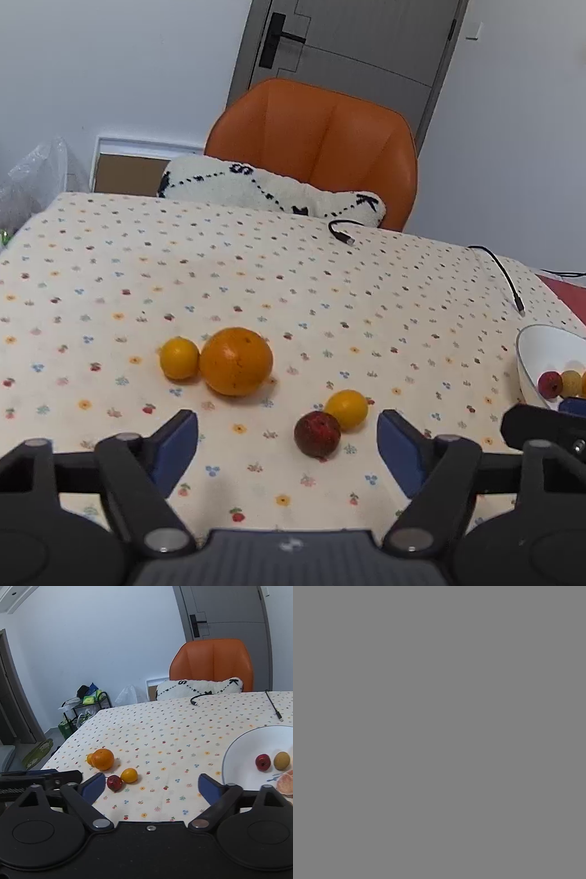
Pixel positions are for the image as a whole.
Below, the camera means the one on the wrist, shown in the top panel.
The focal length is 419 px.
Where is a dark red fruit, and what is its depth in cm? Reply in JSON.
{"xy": [317, 434], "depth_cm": 22.0}
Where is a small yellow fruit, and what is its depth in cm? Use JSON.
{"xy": [180, 358], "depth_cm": 24.0}
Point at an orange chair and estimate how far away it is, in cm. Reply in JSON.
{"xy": [317, 135], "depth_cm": 91.3}
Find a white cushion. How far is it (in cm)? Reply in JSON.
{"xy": [272, 191], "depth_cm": 84.7}
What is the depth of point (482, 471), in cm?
8.9
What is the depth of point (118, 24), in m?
1.196
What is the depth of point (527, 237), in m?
1.180
